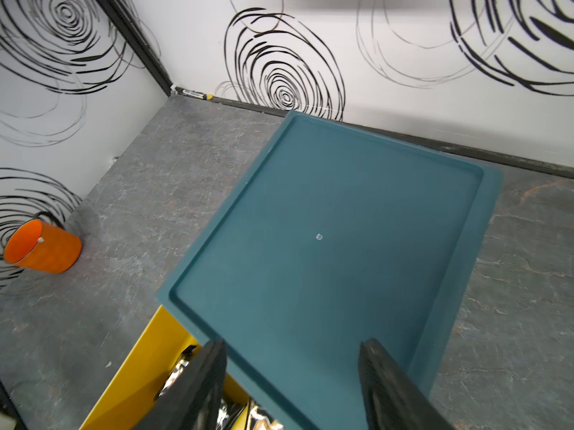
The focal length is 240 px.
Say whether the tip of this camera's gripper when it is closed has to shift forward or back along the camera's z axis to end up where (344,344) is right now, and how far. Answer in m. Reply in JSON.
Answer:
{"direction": "forward", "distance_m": 0.049}

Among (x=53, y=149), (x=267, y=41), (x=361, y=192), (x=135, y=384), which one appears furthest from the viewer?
(x=53, y=149)

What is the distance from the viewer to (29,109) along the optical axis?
55.6cm

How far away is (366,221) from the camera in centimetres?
17.2

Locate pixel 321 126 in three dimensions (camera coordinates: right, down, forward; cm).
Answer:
(3.2, -7.5, 21.8)

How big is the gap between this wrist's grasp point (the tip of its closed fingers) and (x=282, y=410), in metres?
0.07

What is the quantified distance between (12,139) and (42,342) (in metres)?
0.42

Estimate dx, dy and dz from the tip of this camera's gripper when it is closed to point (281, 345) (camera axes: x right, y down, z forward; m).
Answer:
(-0.006, 0.028, 0.059)

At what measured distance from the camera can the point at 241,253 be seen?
7.50 inches

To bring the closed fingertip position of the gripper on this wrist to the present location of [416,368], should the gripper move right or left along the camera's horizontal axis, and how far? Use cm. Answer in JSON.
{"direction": "right", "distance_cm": 6.8}

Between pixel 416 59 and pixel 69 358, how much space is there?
0.77 metres

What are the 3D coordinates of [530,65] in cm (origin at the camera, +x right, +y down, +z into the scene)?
(32.9, -18.8, 31.6)

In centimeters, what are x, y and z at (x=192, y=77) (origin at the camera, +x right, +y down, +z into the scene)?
(-27.8, -37.7, 71.4)

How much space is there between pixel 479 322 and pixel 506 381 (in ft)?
0.20

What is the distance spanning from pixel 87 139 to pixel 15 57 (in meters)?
0.19

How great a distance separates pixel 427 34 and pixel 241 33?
0.36 meters

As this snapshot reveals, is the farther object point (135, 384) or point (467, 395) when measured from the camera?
point (467, 395)

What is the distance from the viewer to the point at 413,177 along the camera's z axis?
17.5cm

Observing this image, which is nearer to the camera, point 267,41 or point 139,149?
point 267,41

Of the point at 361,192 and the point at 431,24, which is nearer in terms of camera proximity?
the point at 361,192

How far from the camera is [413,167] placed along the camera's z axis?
17.7 centimetres

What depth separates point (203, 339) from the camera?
16.5 centimetres

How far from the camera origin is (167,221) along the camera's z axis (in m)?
0.53

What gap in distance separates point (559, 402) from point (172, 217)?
0.64 metres

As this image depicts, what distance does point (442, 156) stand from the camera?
0.563 ft

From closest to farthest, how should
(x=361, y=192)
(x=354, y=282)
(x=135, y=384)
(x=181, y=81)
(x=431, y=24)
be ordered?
(x=354, y=282)
(x=361, y=192)
(x=135, y=384)
(x=431, y=24)
(x=181, y=81)

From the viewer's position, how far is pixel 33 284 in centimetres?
55.0
